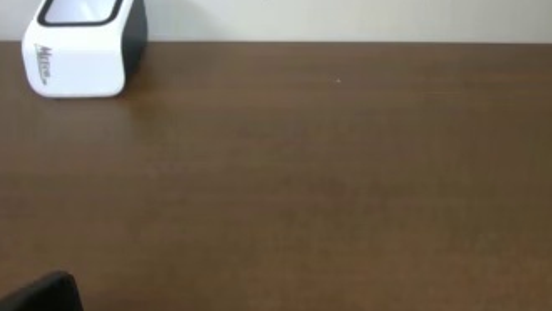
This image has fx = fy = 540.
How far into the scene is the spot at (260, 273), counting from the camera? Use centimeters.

34

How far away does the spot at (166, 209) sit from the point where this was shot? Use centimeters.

39

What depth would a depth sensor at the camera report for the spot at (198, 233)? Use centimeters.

37

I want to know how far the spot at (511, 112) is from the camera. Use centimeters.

47

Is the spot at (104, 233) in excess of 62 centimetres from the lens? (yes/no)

no

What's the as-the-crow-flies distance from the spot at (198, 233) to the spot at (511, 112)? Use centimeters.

29

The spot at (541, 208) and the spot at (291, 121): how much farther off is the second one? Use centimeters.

12

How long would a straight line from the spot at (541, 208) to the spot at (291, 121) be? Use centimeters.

22

